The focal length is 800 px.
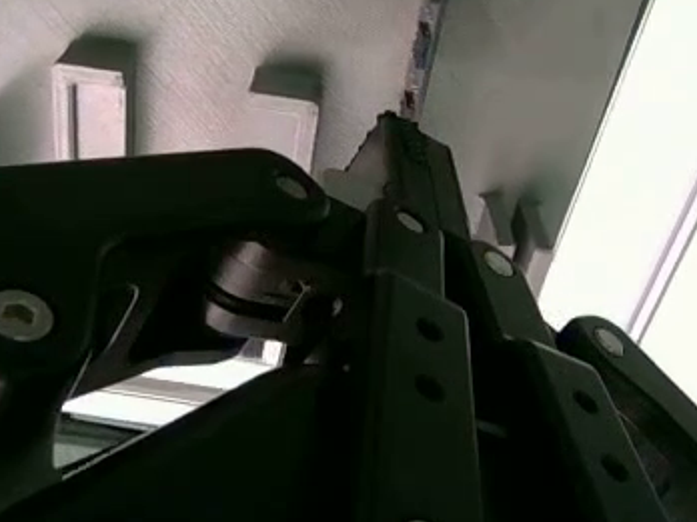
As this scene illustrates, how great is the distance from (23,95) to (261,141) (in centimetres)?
6.4

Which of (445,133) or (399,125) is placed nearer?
(399,125)

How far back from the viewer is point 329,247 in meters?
0.118

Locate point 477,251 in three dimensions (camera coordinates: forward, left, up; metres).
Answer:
(0.130, -0.021, 0.002)

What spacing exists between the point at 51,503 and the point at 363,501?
26 mm

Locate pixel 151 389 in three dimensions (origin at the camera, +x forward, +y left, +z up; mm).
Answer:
(274, 67, -44)

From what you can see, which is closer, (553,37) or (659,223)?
(553,37)

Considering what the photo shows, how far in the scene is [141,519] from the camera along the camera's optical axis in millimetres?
66

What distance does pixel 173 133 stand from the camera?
0.209 m

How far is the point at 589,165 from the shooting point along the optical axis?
21.8 centimetres

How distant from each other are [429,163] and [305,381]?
0.072 metres

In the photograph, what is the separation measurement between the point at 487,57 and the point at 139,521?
15.9 centimetres

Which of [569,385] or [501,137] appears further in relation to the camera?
[501,137]

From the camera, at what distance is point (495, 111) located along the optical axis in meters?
0.205

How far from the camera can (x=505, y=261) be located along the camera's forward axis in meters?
0.133

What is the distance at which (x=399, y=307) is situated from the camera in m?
0.098

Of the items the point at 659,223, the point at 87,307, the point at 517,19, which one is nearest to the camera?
the point at 87,307

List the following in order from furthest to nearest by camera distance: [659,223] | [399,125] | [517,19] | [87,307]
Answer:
[659,223] > [517,19] > [399,125] > [87,307]

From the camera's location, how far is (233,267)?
0.363 ft

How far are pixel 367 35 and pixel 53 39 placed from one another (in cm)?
7.8

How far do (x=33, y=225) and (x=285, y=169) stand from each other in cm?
4.4

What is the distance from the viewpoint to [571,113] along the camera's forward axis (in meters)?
0.206

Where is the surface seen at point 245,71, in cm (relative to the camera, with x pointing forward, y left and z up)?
(19.9, 2.6, 4.8)
